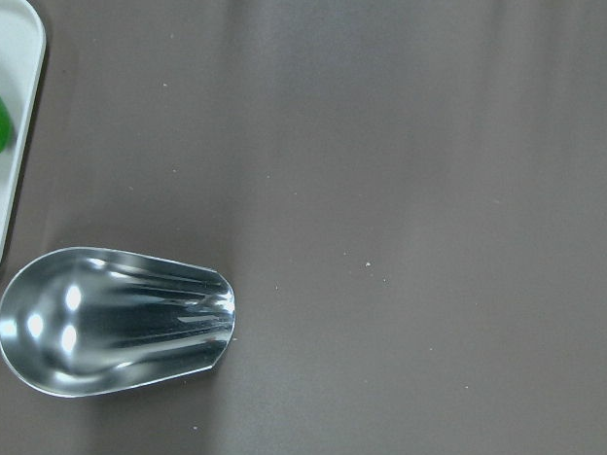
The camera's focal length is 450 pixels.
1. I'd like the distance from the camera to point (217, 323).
Around 33.3 cm.
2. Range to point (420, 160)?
That's 34.4 cm.
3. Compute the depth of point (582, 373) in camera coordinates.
It's roughly 34.9 cm from the lens.
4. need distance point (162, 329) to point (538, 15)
Roughly 37.2 cm.
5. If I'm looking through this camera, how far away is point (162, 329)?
32.3 cm.
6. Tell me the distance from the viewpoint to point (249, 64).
33.9 cm or so.
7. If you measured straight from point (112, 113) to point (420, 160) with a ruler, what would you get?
Approximately 23.5 cm.
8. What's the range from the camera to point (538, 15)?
The depth is 34.7 cm.
